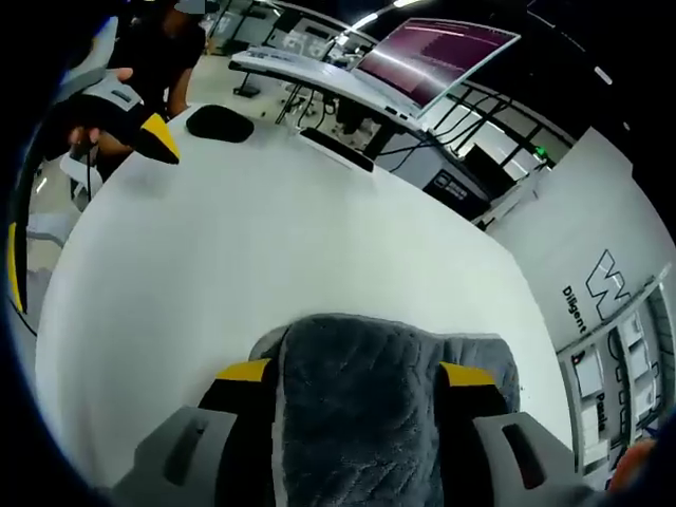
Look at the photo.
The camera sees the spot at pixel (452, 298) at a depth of 29.0 centimeters.
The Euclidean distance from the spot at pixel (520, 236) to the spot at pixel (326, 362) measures 262.4 centimeters.
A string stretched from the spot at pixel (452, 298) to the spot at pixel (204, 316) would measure 29.3 centimeters.
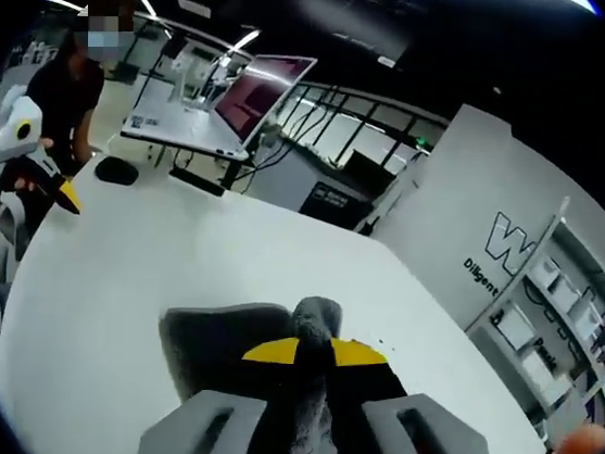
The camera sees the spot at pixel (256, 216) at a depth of 56.3 centimeters.
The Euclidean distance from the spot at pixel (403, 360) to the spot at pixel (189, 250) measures 45.0 centimeters.
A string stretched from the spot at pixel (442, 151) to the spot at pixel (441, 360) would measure 260.3 centimeters.
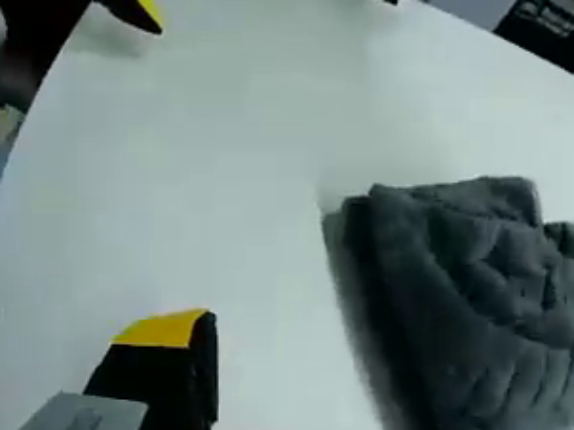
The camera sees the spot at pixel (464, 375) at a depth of 16.3 centimeters.
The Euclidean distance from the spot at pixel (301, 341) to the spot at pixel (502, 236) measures 13.2 centimeters.
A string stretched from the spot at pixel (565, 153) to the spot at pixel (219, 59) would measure 44.6 centimeters.
